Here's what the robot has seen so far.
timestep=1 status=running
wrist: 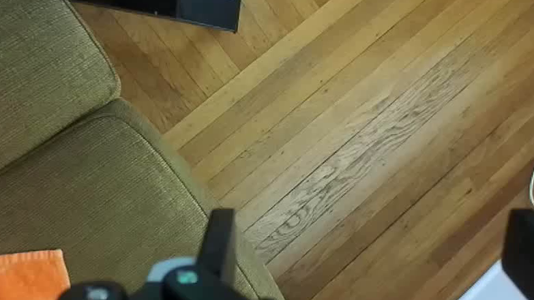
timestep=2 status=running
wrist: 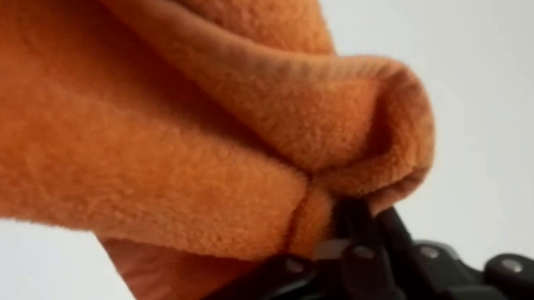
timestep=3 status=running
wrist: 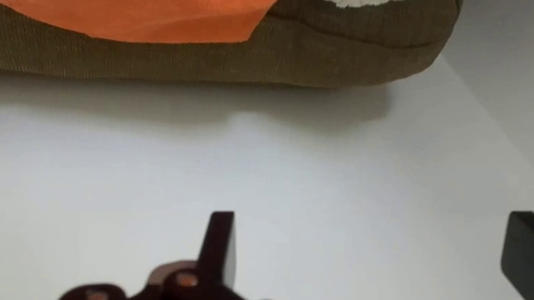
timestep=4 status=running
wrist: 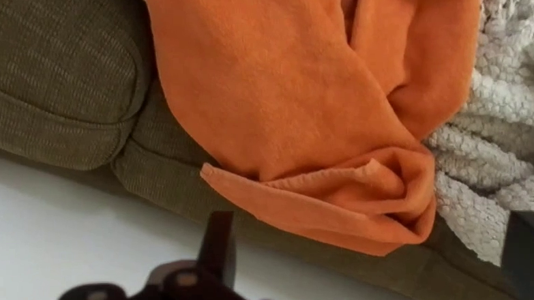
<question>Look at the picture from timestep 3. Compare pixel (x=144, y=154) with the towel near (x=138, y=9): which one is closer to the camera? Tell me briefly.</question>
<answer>The towel near (x=138, y=9), by the look of it.</answer>
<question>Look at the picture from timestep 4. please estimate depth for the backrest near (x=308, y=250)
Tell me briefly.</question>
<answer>Approximately 0.7 m.</answer>
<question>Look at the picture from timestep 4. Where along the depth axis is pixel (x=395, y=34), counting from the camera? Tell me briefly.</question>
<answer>Roughly 0.5 m from the viewpoint.</answer>
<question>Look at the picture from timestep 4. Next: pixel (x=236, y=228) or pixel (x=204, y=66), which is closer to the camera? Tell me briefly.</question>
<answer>Pixel (x=204, y=66) sits closer.</answer>
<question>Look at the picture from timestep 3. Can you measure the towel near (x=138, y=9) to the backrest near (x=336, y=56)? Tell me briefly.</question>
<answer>approx 0.3 m</answer>
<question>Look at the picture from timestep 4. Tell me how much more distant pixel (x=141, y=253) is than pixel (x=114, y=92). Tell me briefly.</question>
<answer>Roughly 0.2 m farther from the camera.</answer>
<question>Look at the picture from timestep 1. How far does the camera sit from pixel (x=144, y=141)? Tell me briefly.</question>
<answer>Somewhere near 0.7 m.</answer>
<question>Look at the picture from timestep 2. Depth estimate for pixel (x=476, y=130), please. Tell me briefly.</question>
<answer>Around 0.5 m.</answer>
